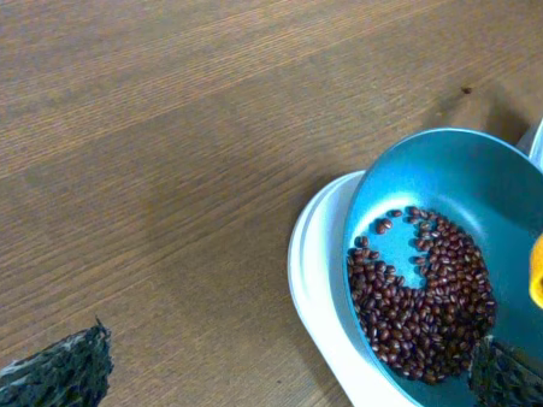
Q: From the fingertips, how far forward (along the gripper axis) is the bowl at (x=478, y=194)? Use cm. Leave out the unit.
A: 18.8
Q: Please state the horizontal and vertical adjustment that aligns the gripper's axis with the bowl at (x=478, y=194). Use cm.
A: right by 13.0 / down by 3.6
